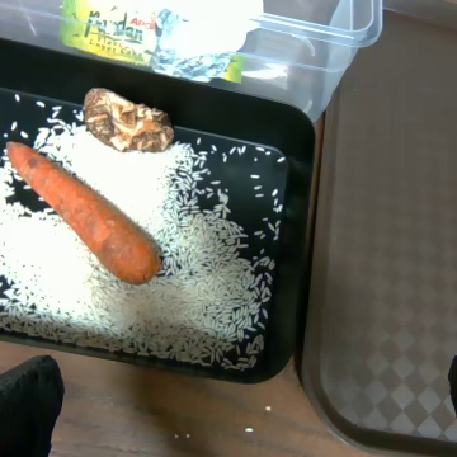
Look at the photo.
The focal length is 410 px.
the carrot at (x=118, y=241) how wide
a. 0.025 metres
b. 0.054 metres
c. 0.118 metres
a
